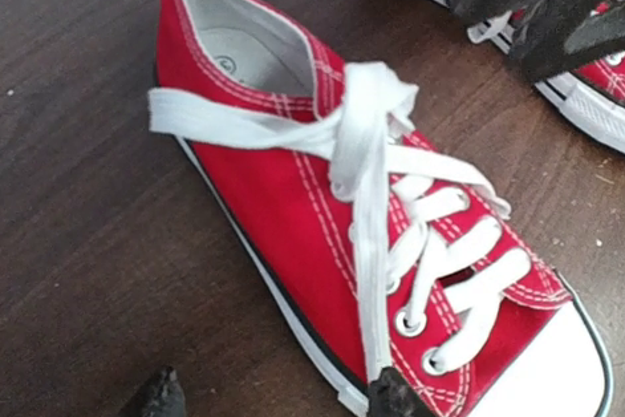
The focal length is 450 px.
Operator: To move the white rubber toe cap at [544, 409] farther from the frame's centre, would a right or left pan of the camera help?
Robot: left
Operator: In a pixel editor, which arrow, right or left, would you hold to drag a marker placed on the shoe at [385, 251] over to the white rubber toe cap at [544, 409]?
Robot: right
